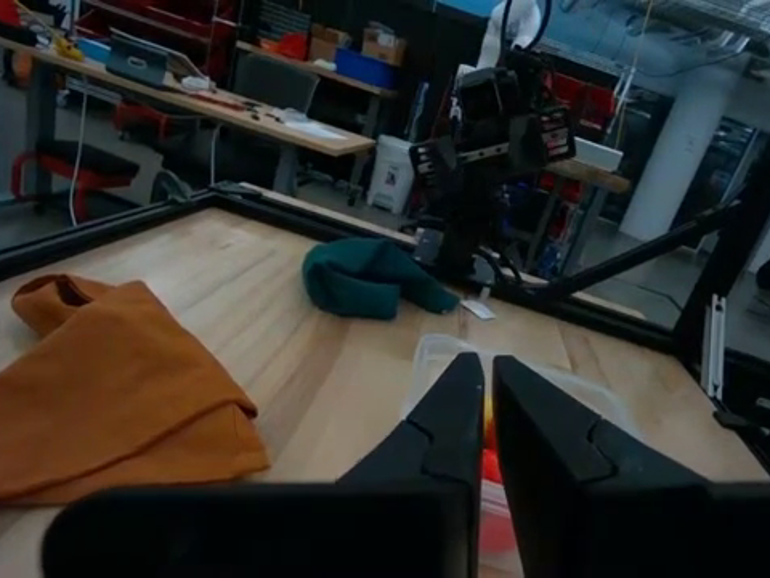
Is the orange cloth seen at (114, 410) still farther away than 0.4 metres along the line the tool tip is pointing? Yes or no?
no

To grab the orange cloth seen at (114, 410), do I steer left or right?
left

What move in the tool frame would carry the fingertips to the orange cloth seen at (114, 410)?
0.205 metres to the left, then 0.114 metres down, then 0.168 metres forward

